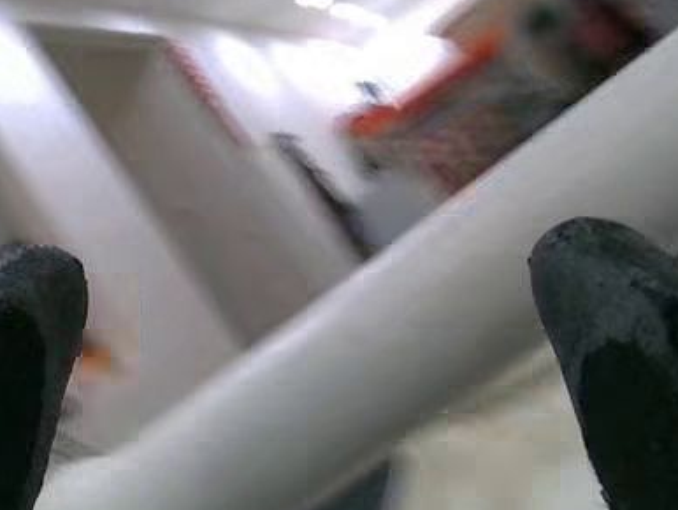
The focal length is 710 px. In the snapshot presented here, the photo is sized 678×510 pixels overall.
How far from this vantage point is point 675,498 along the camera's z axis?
7.5 cm

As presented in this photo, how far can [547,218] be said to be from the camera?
0.396 feet

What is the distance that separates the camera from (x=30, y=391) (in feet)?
0.256

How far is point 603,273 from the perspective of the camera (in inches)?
3.35

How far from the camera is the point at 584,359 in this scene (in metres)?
0.091

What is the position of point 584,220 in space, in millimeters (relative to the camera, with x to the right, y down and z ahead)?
(32, -5, 99)

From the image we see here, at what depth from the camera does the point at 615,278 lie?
0.083m

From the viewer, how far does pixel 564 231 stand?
0.325ft

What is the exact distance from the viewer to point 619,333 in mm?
82

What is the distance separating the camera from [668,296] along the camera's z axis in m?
0.076
